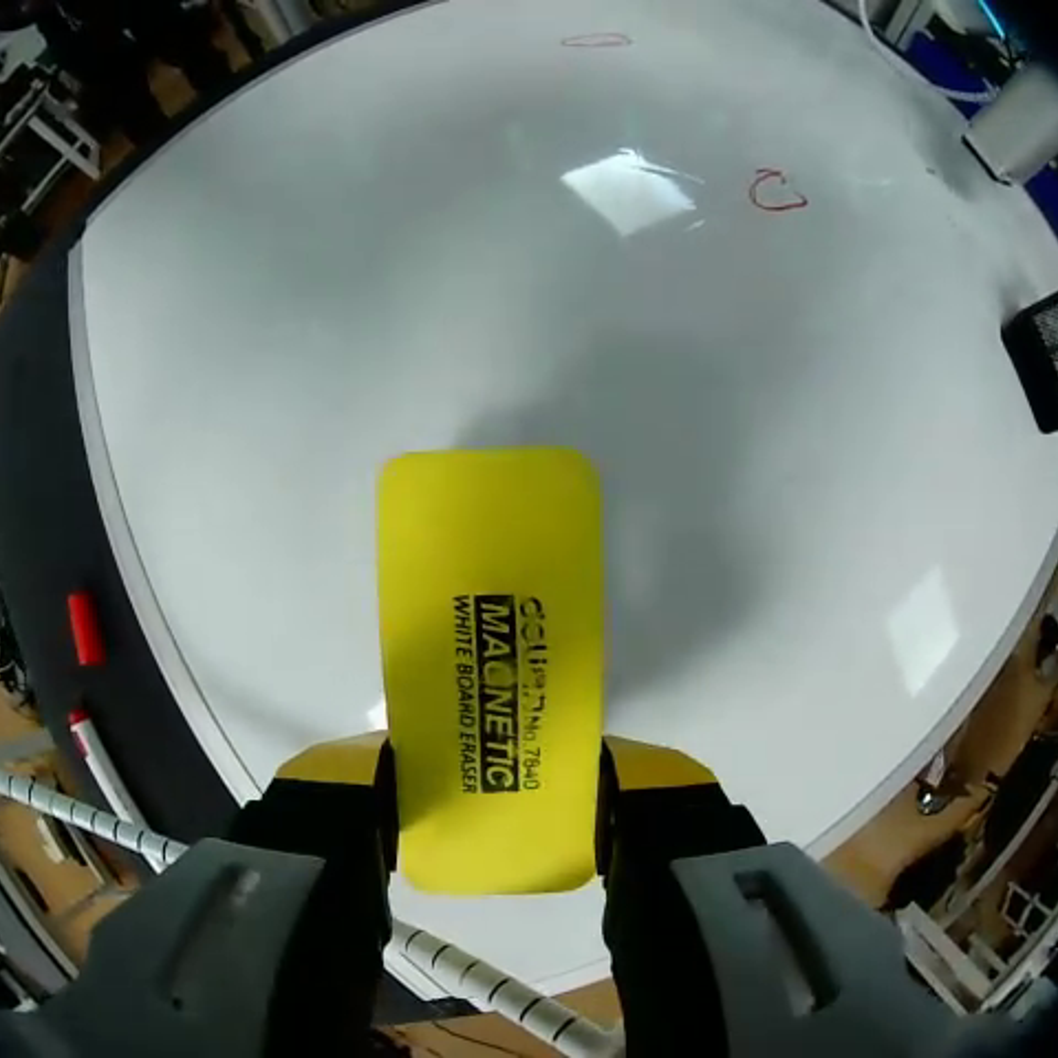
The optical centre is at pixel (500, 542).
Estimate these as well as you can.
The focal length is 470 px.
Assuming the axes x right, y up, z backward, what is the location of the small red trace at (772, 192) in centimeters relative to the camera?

13.1, 16.5, -14.5

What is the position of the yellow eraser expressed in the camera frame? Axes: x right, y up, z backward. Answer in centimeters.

-0.2, 0.1, -8.9

